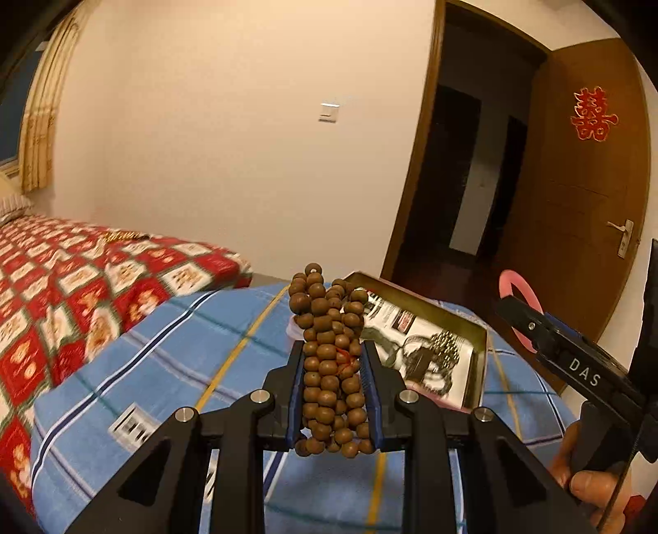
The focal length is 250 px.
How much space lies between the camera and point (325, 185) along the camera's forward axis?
3.908ft

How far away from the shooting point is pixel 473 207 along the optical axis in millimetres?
2616

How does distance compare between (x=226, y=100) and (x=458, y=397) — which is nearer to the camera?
(x=458, y=397)

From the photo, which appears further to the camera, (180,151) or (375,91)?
(180,151)

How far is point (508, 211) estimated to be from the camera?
254.2 centimetres

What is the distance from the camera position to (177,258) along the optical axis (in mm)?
404

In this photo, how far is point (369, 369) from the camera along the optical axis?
0.094 meters

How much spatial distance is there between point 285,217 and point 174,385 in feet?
3.892

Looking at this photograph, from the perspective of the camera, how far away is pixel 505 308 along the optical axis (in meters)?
0.134

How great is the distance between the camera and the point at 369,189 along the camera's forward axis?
1.186m

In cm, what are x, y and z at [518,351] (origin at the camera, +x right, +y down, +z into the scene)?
(101.5, 36.7, 106.2)

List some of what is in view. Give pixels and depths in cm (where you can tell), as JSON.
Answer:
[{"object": "tin", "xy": [479, 369], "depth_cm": 23.1}, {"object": "pink bangle", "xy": [510, 283]}, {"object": "blue plaid cloth", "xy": [164, 362], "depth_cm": 19.2}, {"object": "red patterned cover", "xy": [82, 279]}, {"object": "wooden door", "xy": [583, 205]}]

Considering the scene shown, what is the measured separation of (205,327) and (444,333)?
28.9cm

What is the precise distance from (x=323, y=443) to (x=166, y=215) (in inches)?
65.11

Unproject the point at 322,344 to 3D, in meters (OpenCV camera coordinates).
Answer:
(-0.004, 0.025, 0.105)

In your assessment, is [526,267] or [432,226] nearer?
[526,267]

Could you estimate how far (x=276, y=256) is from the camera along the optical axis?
1387 millimetres

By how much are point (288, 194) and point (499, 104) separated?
9.557 ft
